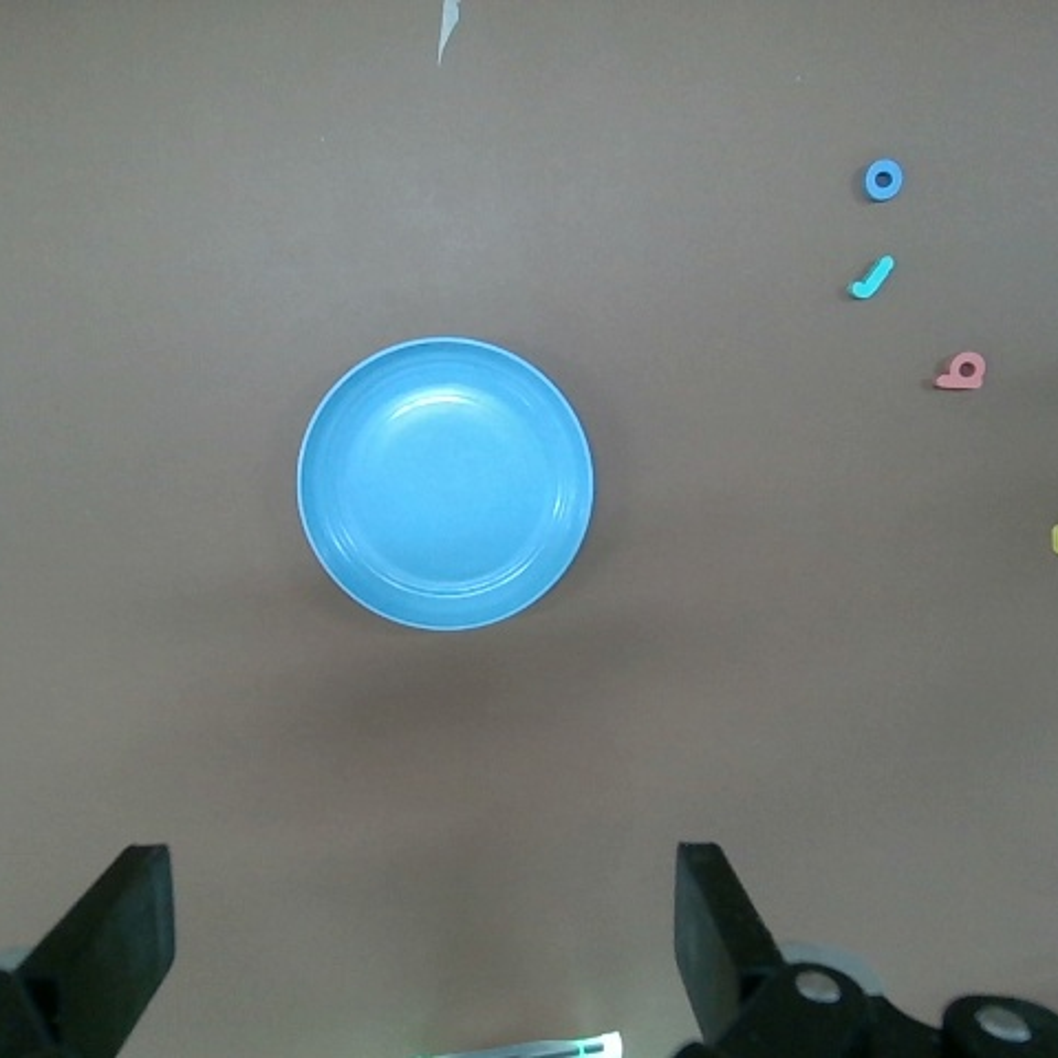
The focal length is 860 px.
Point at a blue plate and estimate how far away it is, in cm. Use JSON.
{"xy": [446, 483], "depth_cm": 58.8}
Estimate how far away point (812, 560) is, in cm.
61.7
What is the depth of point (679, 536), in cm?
61.0
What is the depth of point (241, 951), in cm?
66.4
